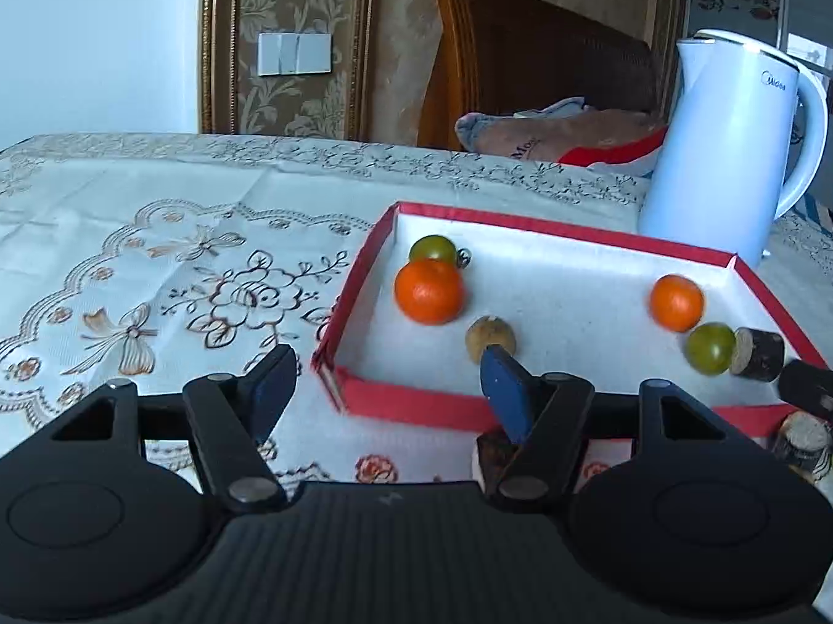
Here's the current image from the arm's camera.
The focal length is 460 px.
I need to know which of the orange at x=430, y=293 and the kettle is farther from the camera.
the kettle

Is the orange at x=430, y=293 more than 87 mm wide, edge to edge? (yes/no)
no

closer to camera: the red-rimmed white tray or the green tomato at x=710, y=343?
the green tomato

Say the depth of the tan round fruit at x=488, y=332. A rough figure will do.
239 mm

